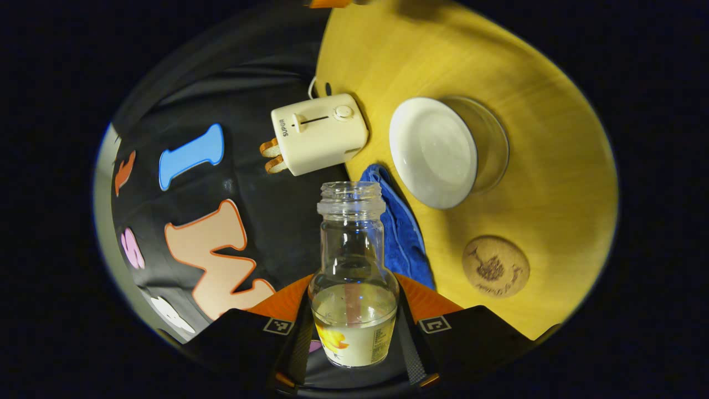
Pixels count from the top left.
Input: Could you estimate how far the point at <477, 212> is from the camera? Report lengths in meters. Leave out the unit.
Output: 0.132
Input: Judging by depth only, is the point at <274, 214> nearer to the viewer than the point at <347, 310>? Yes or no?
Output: No.
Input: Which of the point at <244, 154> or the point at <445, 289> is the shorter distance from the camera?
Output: point at <445, 289>
